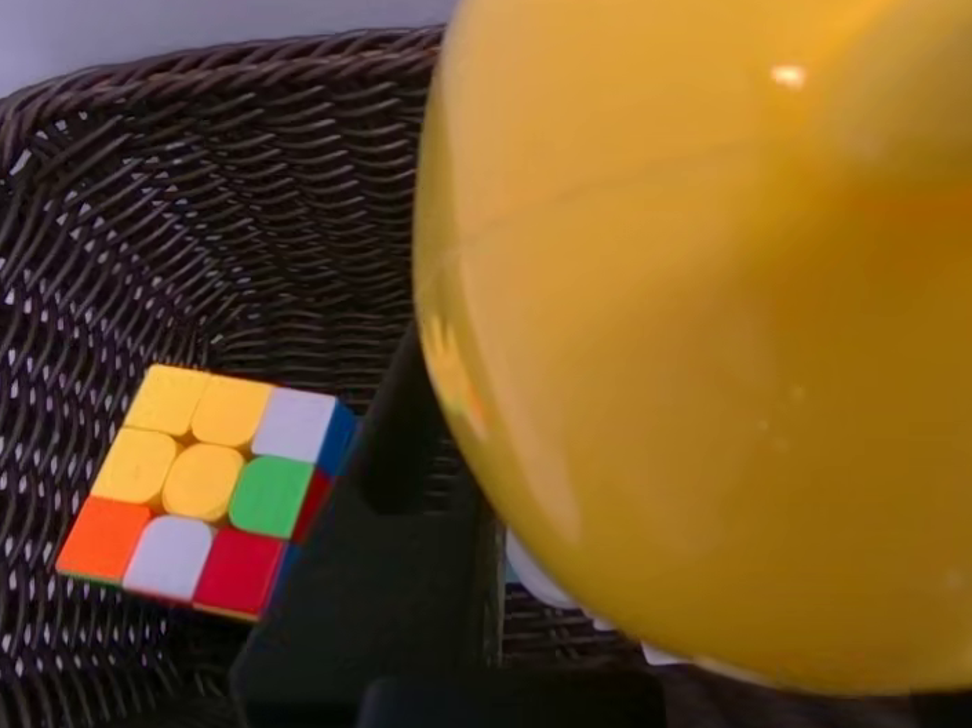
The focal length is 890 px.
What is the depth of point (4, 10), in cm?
24.0
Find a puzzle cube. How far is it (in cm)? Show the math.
Position in the image: (201, 488)
Opposite edges: (156, 597), (261, 384)
Span in the image = √((261 - 156)² + (597 - 384)²) = 237 px
Physical span ≈ 5.5 cm
Depth = focal length × physical span / span in the image = 890 × 5.5 / 237 = 20.7 cm
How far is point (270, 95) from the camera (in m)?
0.248
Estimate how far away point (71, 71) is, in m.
0.259
